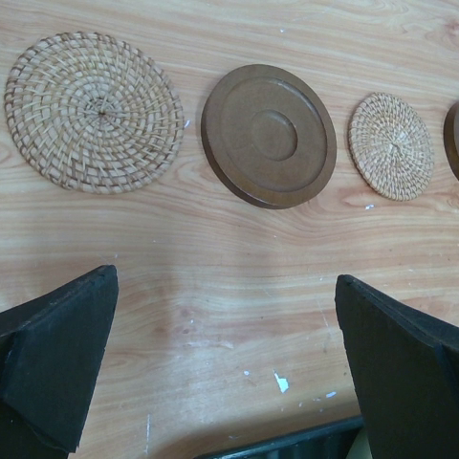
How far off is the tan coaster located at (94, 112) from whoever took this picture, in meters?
0.231
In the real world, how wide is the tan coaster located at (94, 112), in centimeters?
10.6
